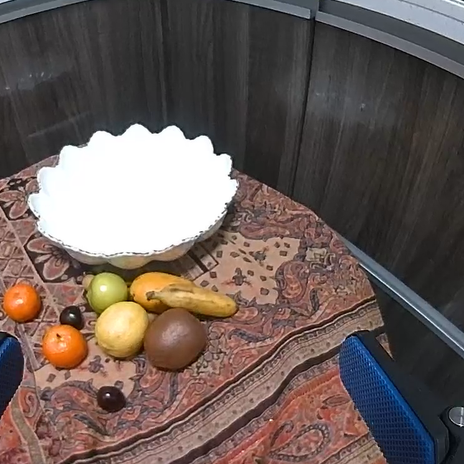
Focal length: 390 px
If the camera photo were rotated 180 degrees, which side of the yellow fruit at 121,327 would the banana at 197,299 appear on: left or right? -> Left.
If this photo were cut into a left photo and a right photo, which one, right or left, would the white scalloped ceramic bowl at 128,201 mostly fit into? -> Left.
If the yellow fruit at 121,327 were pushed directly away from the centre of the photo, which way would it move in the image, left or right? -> Left.
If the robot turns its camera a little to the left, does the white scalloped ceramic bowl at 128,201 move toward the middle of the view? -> Yes.
